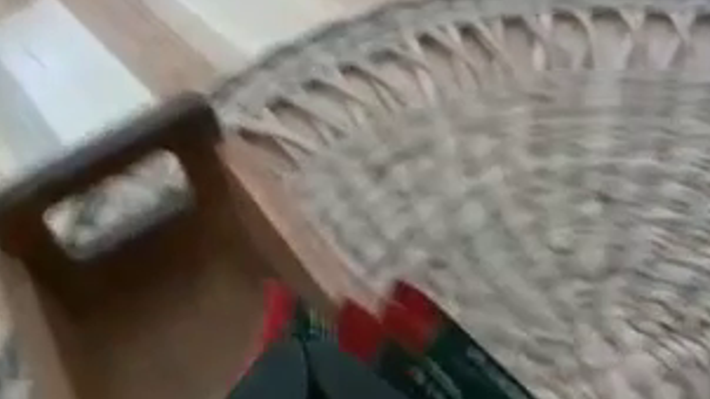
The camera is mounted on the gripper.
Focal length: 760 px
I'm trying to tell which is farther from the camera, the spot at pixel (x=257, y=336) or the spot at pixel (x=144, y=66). spot at pixel (x=144, y=66)
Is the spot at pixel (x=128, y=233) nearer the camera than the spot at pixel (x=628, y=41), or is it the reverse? spot at pixel (x=128, y=233)
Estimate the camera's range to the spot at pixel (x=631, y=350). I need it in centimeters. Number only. 21.4
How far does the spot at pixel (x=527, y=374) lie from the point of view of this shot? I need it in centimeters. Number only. 21.3
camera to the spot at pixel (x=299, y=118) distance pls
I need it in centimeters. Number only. 29.6
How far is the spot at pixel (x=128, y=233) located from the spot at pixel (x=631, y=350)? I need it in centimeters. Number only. 14.2
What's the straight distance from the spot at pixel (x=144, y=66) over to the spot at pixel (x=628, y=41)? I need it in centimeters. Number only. 19.6
